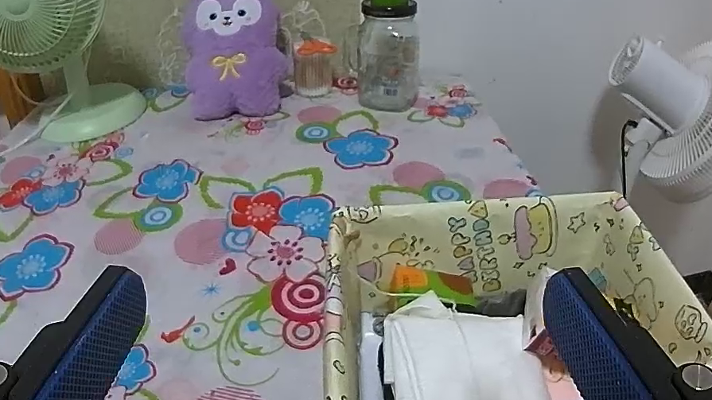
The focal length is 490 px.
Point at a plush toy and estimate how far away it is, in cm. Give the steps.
Position in the image: (238, 67)
Opposite edges: (185, 45), (275, 39)
Size in pixels = √((275 - 185)² + (45 - 39)²) = 90 px
Actual size ≈ 12.6 cm
Depth = focal length × actual size / size in pixels = 490 × 12.6 / 90 = 68.6 cm
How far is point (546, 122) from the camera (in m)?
0.844
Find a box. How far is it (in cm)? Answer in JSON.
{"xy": [499, 242], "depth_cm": 30.2}
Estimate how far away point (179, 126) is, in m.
0.636
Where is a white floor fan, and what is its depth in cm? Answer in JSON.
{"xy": [702, 106], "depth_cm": 61.3}
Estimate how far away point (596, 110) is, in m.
0.840
